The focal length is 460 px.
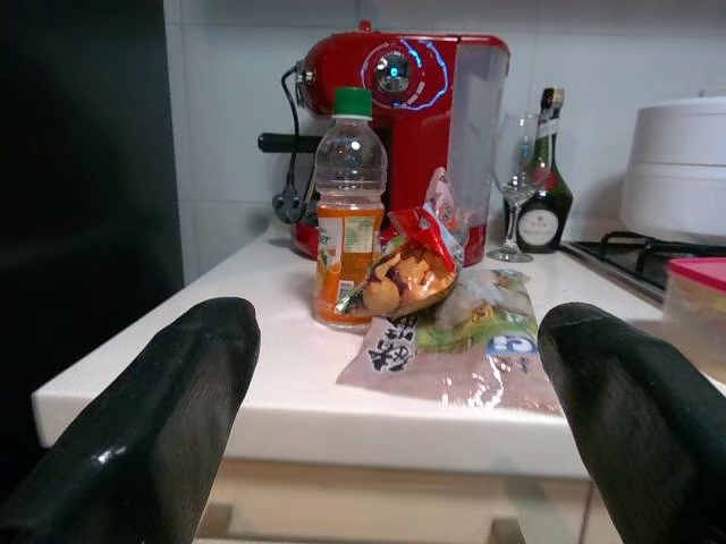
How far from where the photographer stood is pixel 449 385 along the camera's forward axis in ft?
0.960

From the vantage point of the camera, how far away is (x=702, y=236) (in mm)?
578

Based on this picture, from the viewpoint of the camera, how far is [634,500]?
70 millimetres

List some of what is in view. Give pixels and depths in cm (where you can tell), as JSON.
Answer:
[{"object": "red coffee machine", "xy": [408, 126], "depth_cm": 57.2}, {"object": "wine glass", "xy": [516, 153]}, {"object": "juice bottle", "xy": [348, 217], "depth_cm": 35.4}, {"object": "clear packet", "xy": [459, 341]}, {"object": "red snack bag", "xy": [411, 266], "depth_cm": 34.1}, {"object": "dark bottle", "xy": [547, 187], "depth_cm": 69.6}]

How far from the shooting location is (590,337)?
0.268 feet

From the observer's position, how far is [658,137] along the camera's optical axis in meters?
0.598

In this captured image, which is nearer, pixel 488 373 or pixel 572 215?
pixel 488 373

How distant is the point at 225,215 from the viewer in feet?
2.782

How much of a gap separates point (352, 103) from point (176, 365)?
0.317 metres

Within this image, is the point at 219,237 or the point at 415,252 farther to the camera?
the point at 219,237

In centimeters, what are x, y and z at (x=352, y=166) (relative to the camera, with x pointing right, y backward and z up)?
(-1.2, -35.4, 8.2)

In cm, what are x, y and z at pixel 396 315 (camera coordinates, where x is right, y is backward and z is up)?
(2.1, -34.5, -3.2)

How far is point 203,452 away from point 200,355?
0.016 m

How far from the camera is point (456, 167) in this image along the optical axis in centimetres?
58.9

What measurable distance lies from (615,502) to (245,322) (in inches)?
2.84

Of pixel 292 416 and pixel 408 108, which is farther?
pixel 408 108

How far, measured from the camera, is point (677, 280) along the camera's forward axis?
36.4cm

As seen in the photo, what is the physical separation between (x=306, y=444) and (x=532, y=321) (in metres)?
0.173
